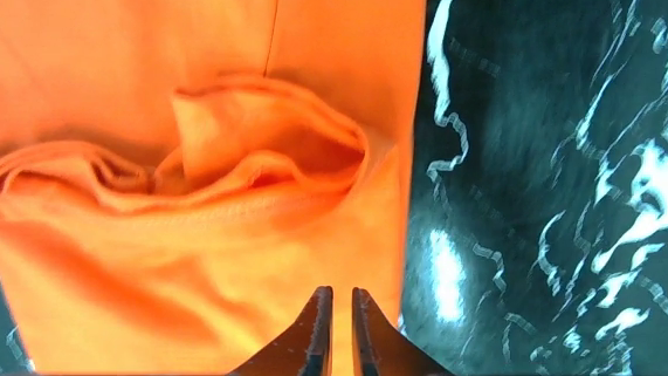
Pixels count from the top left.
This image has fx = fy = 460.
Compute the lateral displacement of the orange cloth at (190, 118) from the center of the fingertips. Lining my fingers up with the orange cloth at (190, 118) takes a sideways move of 6.0 cm left.
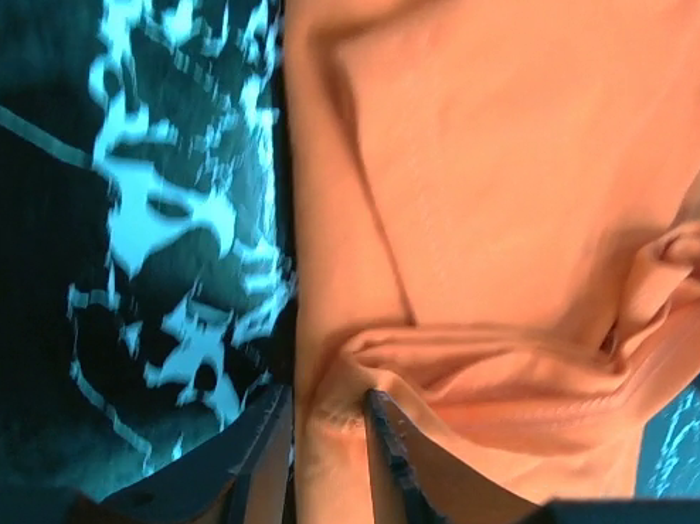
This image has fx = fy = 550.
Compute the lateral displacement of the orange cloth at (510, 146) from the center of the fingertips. Lining my fingers up with the orange cloth at (510, 146) takes a sideways move of 5.0 cm right.
